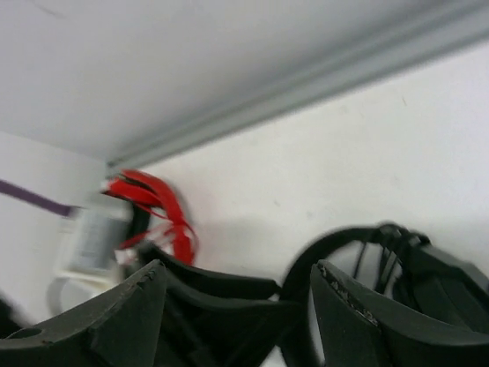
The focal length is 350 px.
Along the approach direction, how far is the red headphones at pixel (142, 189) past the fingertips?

9.3 in

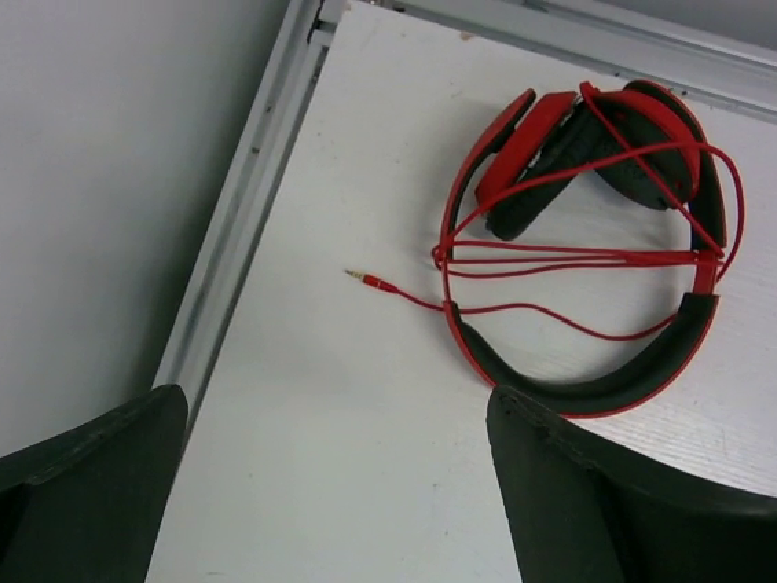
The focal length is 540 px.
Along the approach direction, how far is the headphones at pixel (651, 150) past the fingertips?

6.8 in

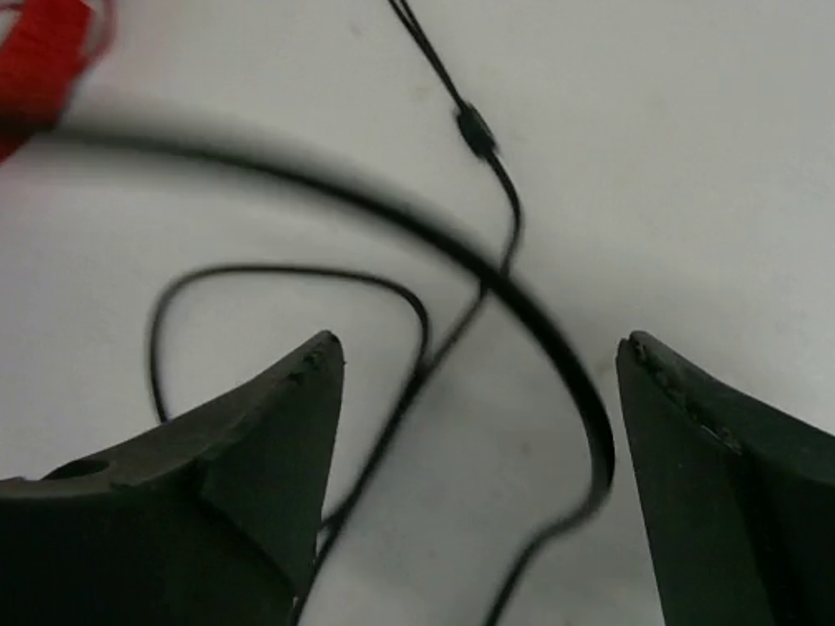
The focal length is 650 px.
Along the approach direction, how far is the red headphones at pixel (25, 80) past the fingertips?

6.0 in

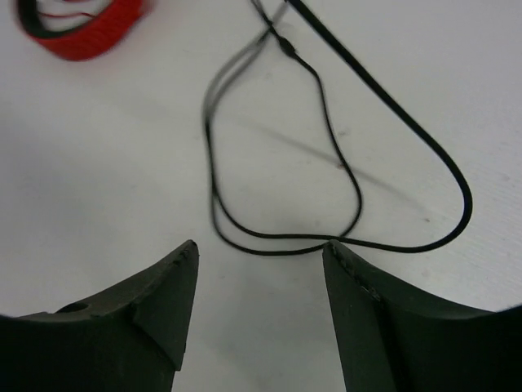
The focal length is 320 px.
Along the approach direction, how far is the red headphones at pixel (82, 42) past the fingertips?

10.3 in

